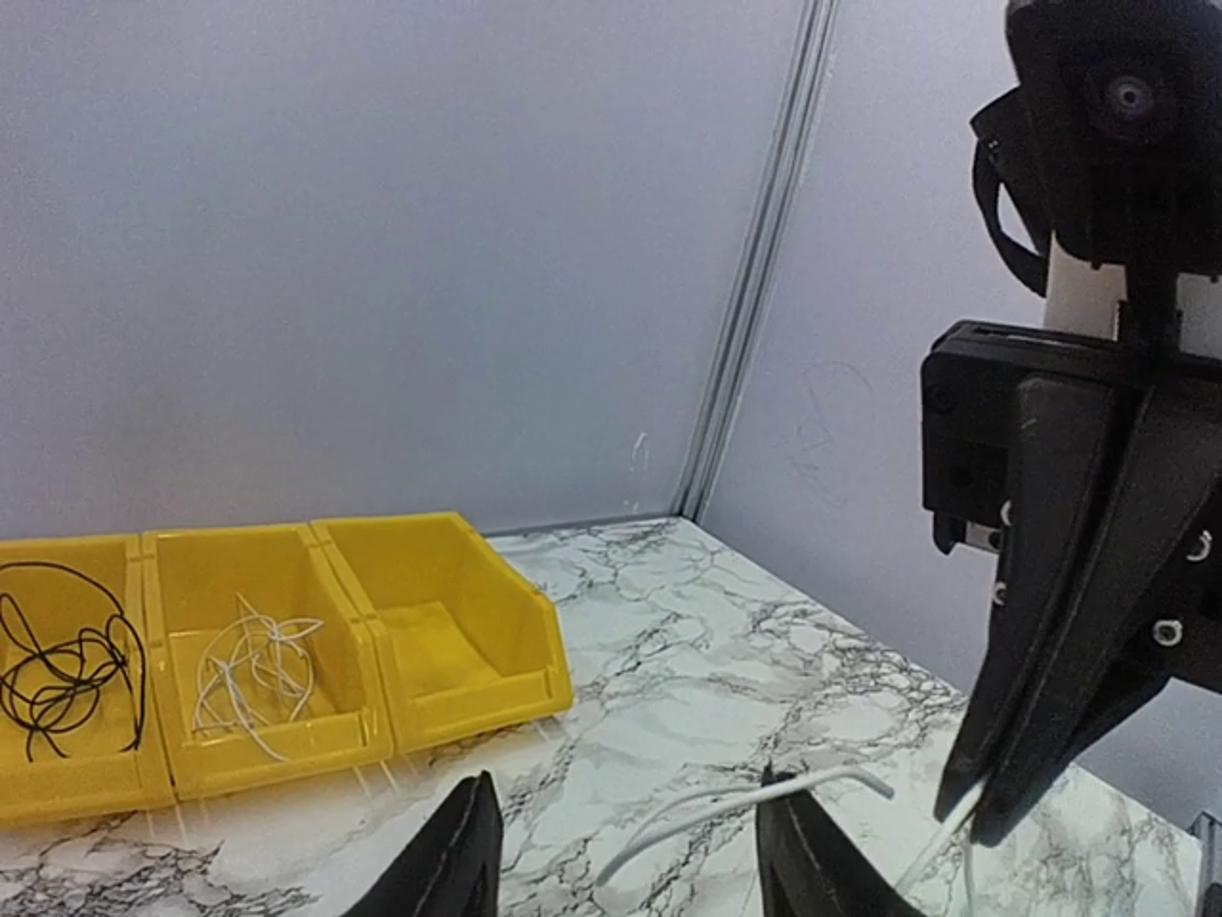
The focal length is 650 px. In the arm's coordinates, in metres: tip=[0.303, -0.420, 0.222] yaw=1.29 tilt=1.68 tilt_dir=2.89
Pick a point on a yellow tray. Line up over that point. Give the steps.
Yellow tray: at (100, 778)
Going straight down, the gripper lands: below the picture
Offset right in the picture: about -0.206 m
Offset up in the picture: about 0.079 m
Picture right, in the arm's axes = (cos(yaw), sin(yaw)) = (cos(1.29), sin(1.29)) = (0.277, 0.961)
Picture up, in the arm's axes = (-sin(yaw), cos(yaw)) = (-0.961, 0.277)
Move = offset right * picture right + offset up * picture up = -0.206 * (0.277, 0.961) + 0.079 * (-0.961, 0.277) = (-0.133, -0.176) m
New position = tip + move = (0.303, -0.420) + (-0.133, -0.176) = (0.170, -0.596) m
Distance to move = sqrt((-0.133)^2 + (-0.176)^2) = 0.221 m
Already lined up (within 0.02 m)? 0.221 >= 0.02, so no
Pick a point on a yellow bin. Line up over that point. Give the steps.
Yellow bin: at (472, 660)
Going straight down, the gripper lands: below the picture
Offset right in the picture: about -0.061 m
Offset up in the picture: about 0.306 m
Picture right, in the arm's axes = (cos(yaw), sin(yaw)) = (cos(1.29), sin(1.29)) = (0.277, 0.961)
Picture up, in the arm's axes = (-sin(yaw), cos(yaw)) = (-0.961, 0.277)
Move = offset right * picture right + offset up * picture up = -0.061 * (0.277, 0.961) + 0.306 * (-0.961, 0.277) = (-0.311, 0.026) m
New position = tip + move = (0.303, -0.420) + (-0.311, 0.026) = (-0.008, -0.394) m
Distance to move = sqrt((-0.311)^2 + 0.026^2) = 0.312 m
Already lined up (within 0.02 m)? 0.312 >= 0.02, so no
